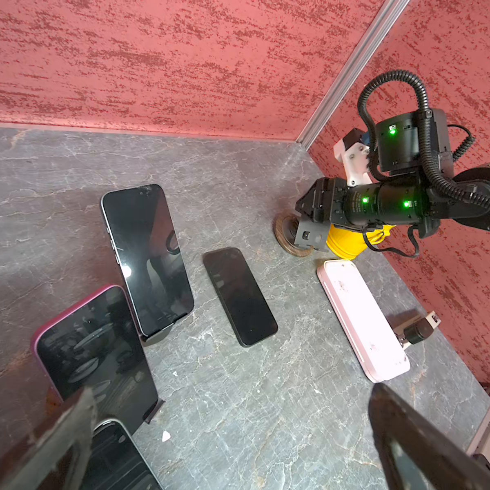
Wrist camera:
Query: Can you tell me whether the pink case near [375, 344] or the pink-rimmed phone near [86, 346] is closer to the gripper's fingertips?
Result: the pink-rimmed phone
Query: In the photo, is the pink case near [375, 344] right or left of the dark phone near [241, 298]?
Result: right
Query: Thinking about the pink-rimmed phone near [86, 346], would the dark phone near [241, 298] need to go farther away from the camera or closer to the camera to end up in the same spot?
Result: closer
